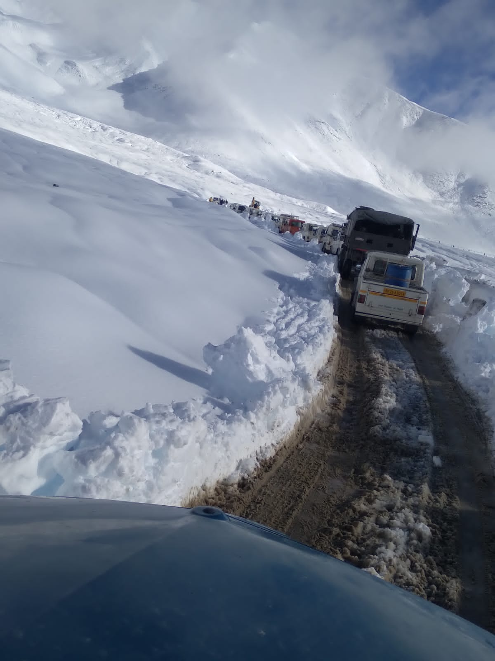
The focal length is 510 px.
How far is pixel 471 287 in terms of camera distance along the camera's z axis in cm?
1585

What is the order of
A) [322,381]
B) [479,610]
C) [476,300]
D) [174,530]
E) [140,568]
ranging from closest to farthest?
[140,568], [174,530], [479,610], [322,381], [476,300]

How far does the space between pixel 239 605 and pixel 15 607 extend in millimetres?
675

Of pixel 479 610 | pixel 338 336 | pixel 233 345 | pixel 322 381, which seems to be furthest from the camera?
pixel 338 336

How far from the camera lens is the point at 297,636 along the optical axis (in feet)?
5.09

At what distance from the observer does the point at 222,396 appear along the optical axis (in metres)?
5.59

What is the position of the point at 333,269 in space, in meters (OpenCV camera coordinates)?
(2.74, -1.92, 16.25)

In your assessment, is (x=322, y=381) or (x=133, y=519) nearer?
(x=133, y=519)

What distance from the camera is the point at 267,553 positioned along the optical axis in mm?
2143

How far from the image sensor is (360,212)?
17.3 m

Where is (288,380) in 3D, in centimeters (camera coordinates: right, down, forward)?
(49, 59, 607)

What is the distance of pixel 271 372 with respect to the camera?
242 inches

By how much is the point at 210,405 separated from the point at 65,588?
3.71 meters

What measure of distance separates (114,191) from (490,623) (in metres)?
19.1

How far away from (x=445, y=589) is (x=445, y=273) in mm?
14789

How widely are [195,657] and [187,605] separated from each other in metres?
0.24

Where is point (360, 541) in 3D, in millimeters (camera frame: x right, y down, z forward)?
(860, 1608, 3900)

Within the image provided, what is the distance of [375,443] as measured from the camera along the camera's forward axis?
5664 millimetres

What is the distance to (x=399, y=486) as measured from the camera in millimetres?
4773

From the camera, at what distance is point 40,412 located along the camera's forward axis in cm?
358

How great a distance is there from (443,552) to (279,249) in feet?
44.8

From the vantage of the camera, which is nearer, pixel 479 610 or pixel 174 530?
pixel 174 530

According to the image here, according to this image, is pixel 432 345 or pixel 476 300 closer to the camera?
pixel 432 345
